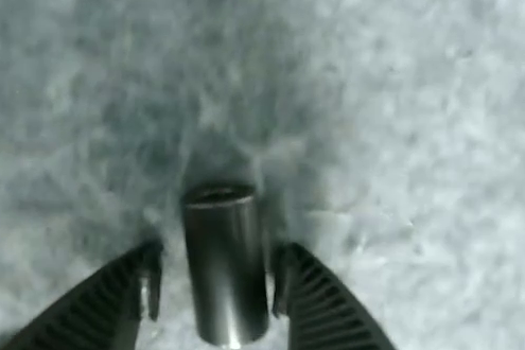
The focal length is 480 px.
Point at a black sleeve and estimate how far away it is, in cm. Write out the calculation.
Pixel: (224, 266)
Edges: (216, 184), (239, 347)
Size in the image = √((239 − 216)² + (347 − 184)²) = 165 px
Real size ≈ 3.4 cm
Depth = focal length × real size / size in the image = 480 × 3.4 / 165 = 9.9 cm
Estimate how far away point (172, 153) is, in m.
0.09
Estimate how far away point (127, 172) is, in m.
0.09
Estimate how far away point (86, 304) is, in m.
0.09
